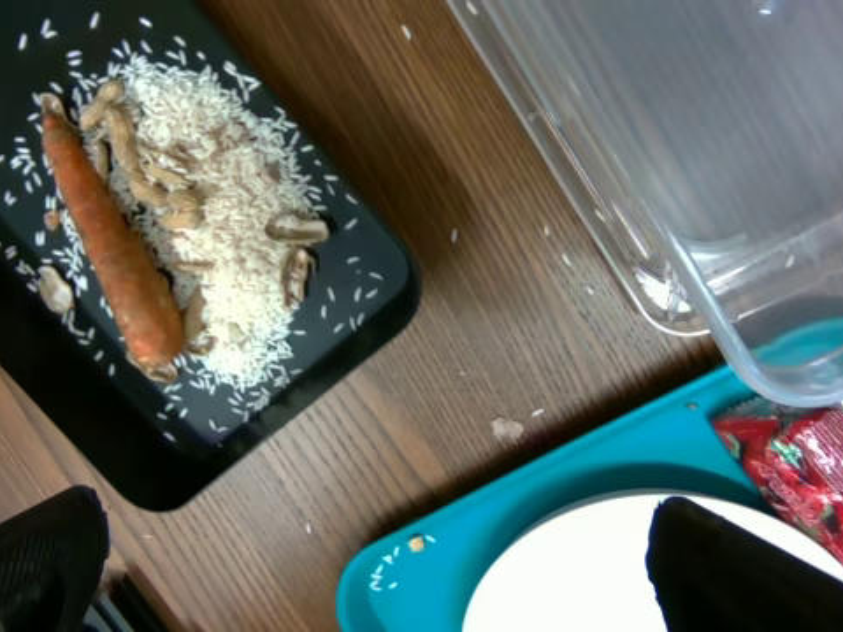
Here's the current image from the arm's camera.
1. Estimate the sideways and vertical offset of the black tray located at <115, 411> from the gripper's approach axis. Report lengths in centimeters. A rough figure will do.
left 14; down 11
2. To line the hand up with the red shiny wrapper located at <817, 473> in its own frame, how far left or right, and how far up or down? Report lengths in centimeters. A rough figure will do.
right 18; down 8
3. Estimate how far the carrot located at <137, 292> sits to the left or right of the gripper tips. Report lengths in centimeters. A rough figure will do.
left 11
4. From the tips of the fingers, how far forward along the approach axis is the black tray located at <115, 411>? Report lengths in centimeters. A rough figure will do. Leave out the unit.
18
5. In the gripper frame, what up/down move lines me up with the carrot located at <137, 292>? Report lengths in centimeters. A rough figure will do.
down 3
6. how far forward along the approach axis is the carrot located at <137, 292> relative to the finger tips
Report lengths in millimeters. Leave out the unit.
166
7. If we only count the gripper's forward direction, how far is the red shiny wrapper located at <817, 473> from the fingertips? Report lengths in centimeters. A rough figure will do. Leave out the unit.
11
